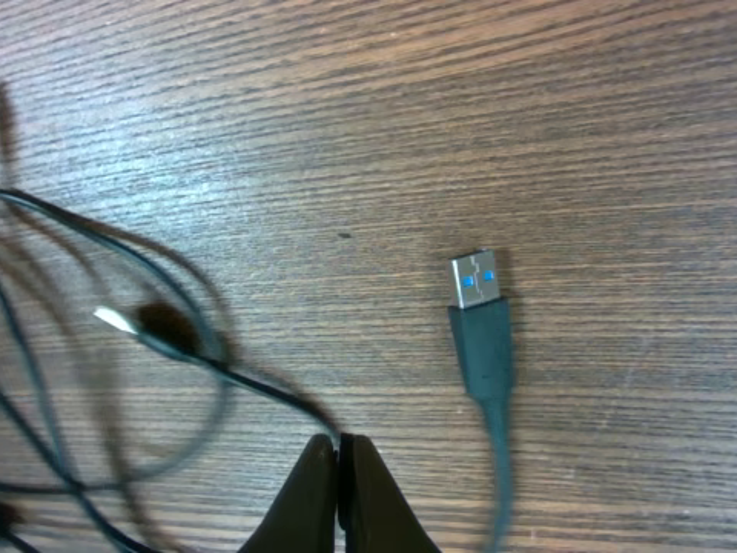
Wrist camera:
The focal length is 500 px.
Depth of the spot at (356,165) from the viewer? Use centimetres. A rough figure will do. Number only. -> 14
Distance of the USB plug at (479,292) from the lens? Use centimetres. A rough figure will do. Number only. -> 13
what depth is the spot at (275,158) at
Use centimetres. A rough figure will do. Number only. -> 14
